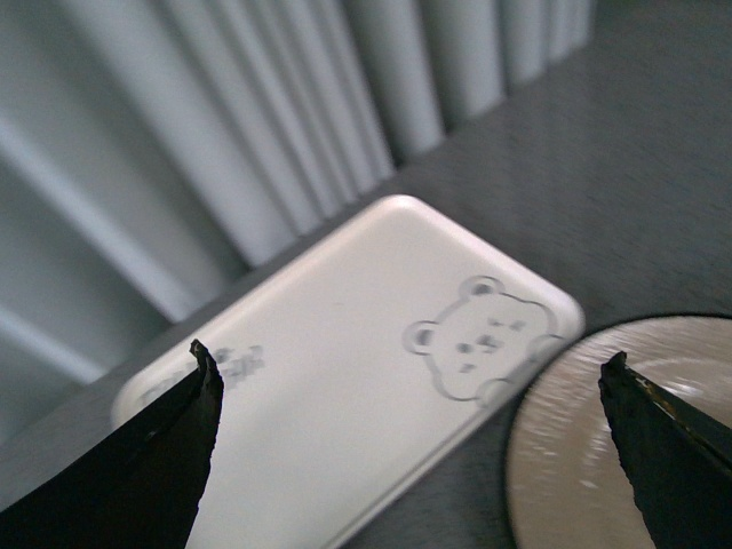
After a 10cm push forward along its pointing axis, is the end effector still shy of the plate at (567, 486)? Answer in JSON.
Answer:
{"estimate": false}
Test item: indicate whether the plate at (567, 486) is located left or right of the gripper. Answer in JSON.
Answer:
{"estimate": "right"}
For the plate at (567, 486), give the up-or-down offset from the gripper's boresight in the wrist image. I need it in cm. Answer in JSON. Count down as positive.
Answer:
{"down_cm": 15.8}
